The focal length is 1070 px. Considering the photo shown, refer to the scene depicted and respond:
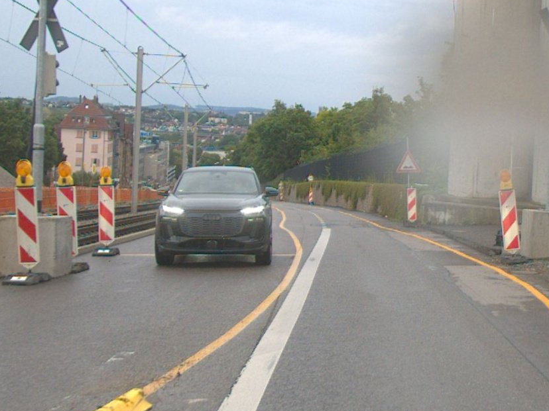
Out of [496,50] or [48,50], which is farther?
[496,50]

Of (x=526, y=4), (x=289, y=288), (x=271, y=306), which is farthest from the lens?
(x=526, y=4)

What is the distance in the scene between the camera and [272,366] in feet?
28.5

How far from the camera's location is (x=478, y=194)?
35.2m

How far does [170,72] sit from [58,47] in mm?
34728

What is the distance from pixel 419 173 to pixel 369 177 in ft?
75.0

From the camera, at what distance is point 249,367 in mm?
8551

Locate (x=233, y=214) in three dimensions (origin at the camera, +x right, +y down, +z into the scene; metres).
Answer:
(-0.68, 0.14, 18.18)

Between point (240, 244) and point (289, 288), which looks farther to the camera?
point (240, 244)

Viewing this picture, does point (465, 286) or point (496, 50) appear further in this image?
point (496, 50)

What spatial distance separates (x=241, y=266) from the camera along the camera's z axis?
58.8 feet

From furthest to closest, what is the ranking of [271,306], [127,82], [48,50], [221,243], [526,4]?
1. [127,82]
2. [526,4]
3. [221,243]
4. [48,50]
5. [271,306]

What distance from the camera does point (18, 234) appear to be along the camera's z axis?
15.5 metres

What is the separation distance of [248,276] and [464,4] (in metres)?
21.8

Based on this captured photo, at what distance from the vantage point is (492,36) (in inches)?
1368

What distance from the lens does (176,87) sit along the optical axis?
5096cm

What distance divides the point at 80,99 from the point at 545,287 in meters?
7.72

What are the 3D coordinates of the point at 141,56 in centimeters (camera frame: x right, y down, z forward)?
(-615, -662, 5084)

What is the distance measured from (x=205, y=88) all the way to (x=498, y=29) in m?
19.4

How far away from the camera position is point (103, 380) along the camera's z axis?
821cm

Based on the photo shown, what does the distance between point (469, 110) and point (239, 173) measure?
674 inches

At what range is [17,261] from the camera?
16124mm

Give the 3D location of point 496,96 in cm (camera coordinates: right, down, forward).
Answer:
(734, -343, 3481)
